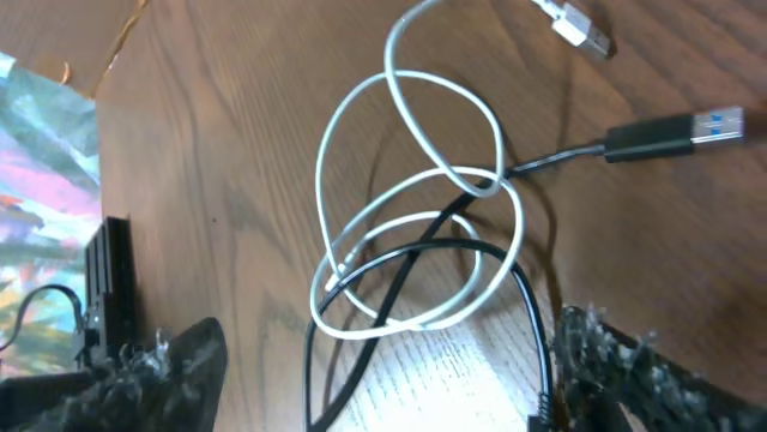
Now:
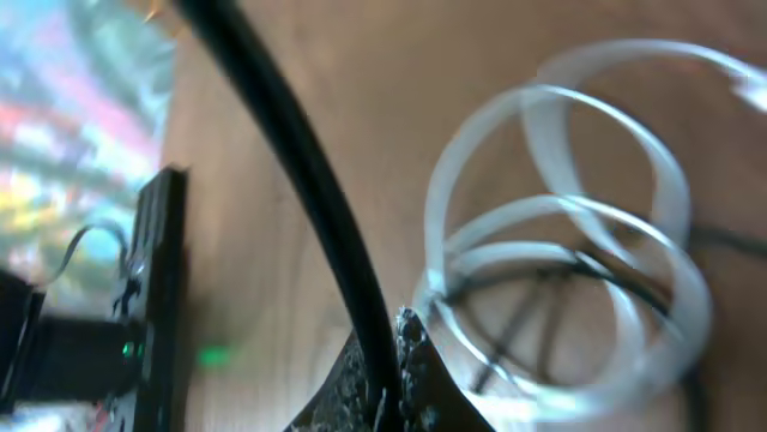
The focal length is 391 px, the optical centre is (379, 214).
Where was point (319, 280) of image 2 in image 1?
[253, 283]
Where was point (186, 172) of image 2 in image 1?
[126, 219]
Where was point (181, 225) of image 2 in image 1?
[130, 269]
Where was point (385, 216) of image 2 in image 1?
[295, 213]
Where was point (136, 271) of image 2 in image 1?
[92, 322]
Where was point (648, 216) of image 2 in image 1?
[481, 159]
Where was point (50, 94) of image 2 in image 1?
out of view
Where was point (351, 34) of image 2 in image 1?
[245, 60]
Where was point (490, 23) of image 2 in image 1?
[350, 27]
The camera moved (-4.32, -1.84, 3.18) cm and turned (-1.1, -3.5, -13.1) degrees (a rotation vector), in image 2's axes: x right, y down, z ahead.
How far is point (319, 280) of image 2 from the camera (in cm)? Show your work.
Match in image 1: (253, 283)
Lens distortion: small
Corrected for the turn = (253, 283) rotated by (1.1, 3.5, 13.1) degrees = (268, 247)
Disparity in x = 268 - 319 = -51 px
Pixels from centre = 268 - 379 = -111 px
Depth = (focal length * move right - pixels from centre * move ahead) / disparity = (391 * (-4.32) - (-111) * 3.18) / (-51) = (-1689.12 - (-352.98)) / (-51) = -1336.14 / (-51) = 26.2 cm
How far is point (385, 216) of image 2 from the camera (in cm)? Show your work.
Match in image 1: (295, 213)
Lens distortion: small
Corrected for the turn = (295, 213) rotated by (1.1, 3.5, 13.1) degrees = (323, 189)
Disparity in x = 323 - 385 = -62 px
Pixels from centre = 323 - 379 = -56 px
Depth = (focal length * move right - pixels from centre * move ahead) / disparity = (391 * (-4.32) - (-56) * 3.18) / (-62) = (-1689.12 - (-178.08)) / (-62) = -1511.04 / (-62) = 24.4 cm
